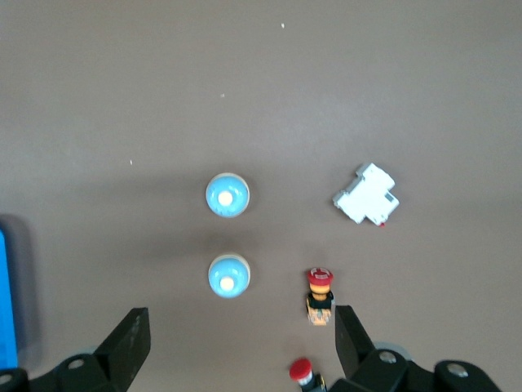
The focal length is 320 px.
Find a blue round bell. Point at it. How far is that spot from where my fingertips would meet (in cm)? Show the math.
Where the fingertips would meet: at (242, 312), depth ≈ 16.4 cm
Blue round bell: at (227, 189), depth ≈ 43.5 cm
Forward = object depth - fingertip depth = 43.5 - 16.4 = 27.1 cm
Right of the fingertips ≈ -3.9 cm
Down from the fingertips ≈ -7.0 cm
Straight-line distance = √(forward² + right² + down²) = √(27.1² + (-3.9)² + (-7.0)²) = 28.3 cm
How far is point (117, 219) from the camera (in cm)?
47.9
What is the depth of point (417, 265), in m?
0.482
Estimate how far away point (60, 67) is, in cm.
45.0
